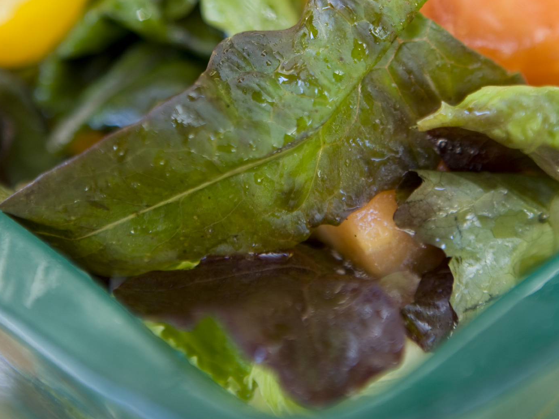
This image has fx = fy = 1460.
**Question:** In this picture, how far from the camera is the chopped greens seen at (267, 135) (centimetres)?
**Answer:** 19.9 cm

